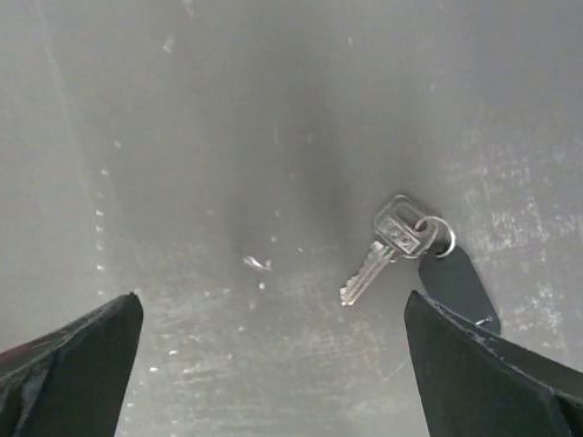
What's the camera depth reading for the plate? No plate in view, so I can't say.
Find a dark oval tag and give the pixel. [459, 291]
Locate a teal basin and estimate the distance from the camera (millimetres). I can't answer that: there isn't a teal basin in the photo.
